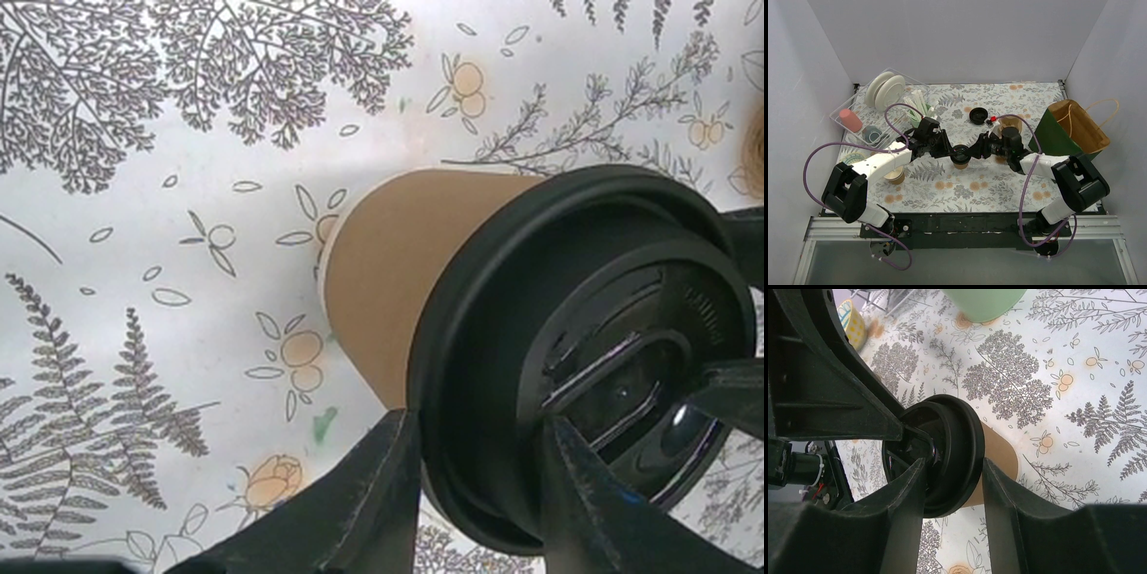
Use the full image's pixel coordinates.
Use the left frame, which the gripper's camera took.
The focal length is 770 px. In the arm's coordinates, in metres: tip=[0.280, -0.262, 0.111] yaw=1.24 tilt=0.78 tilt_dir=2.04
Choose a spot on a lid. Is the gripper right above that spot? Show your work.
Lid: at (556, 333)
Going straight down, the gripper lands at: (477, 432)
Gap right in the image ≈ 0.009 m
Gap up in the image ≈ 0.022 m
Image right, in the arm's axes = (cos(yaw), sin(yaw)) = (cos(1.24), sin(1.24)) = (0.325, 0.946)
Image up, in the arm's axes = (-sin(yaw), cos(yaw)) = (-0.946, 0.325)
Move = gap right × image right + gap up × image up = 0.009 × (0.325, 0.946) + 0.022 × (-0.946, 0.325) = (-0.018, 0.016) m
New position = tip + move = (0.280, -0.262) + (-0.018, 0.016) = (0.262, -0.246) m
Distance to move = √((-0.018)² + 0.016²) = 0.024 m
Lined up (within 0.02 m)? 0.024 ≥ 0.02, so no
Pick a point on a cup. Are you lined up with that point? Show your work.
Cup: at (389, 276)
Going straight down, the gripper lands at: (477, 432)
Gap right in the image ≈ 0.003 m
Gap up in the image ≈ 0.021 m
Image right, in the arm's axes = (cos(yaw), sin(yaw)) = (cos(1.24), sin(1.24)) = (0.325, 0.946)
Image up, in the arm's axes = (-sin(yaw), cos(yaw)) = (-0.946, 0.325)
Move = gap right × image right + gap up × image up = 0.003 × (0.325, 0.946) + 0.021 × (-0.946, 0.325) = (-0.019, 0.010) m
New position = tip + move = (0.280, -0.262) + (-0.019, 0.010) = (0.261, -0.252) m
Distance to move = √((-0.019)² + 0.010²) = 0.021 m
Lined up (within 0.02 m)? 0.021 ≥ 0.02, so no
